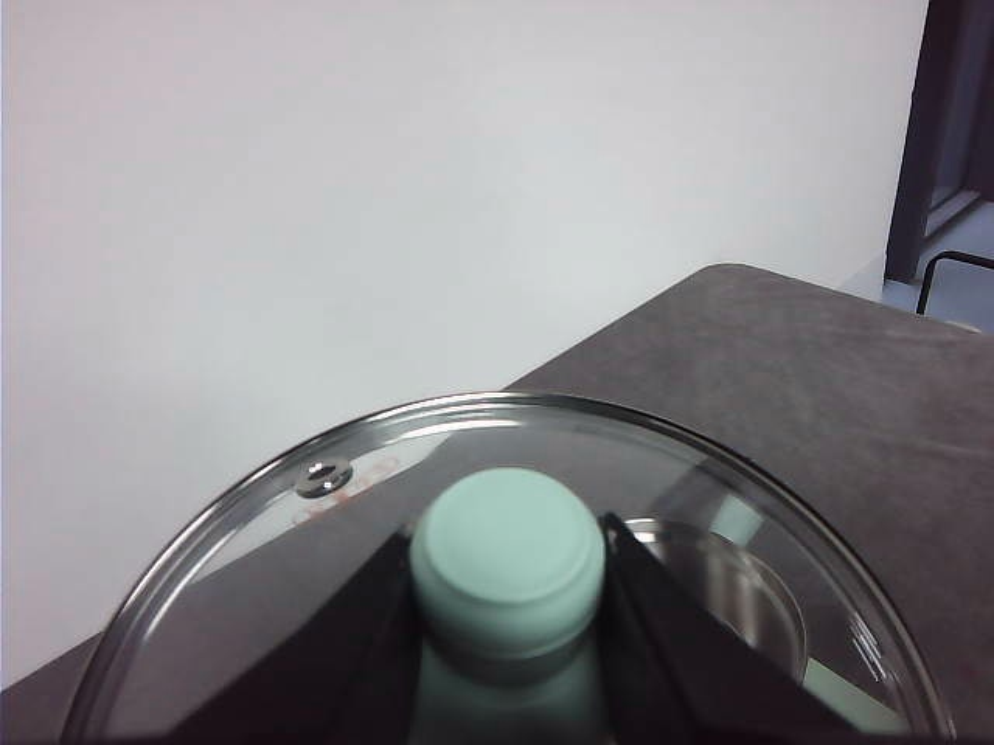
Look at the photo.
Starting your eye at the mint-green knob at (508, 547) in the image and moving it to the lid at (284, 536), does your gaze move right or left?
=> left
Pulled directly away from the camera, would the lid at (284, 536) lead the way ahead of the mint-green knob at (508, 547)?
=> yes
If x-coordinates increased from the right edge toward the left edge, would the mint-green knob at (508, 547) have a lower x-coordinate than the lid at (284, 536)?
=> yes
